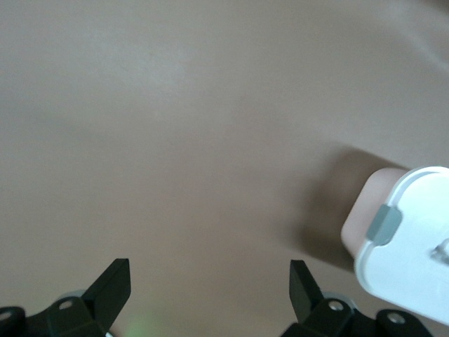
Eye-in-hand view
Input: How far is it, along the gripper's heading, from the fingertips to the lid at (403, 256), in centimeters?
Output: 27.2 cm
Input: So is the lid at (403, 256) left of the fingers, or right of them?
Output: right
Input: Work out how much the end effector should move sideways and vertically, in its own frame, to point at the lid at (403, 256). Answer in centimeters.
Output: 30.0 cm to the right and 10.2 cm down
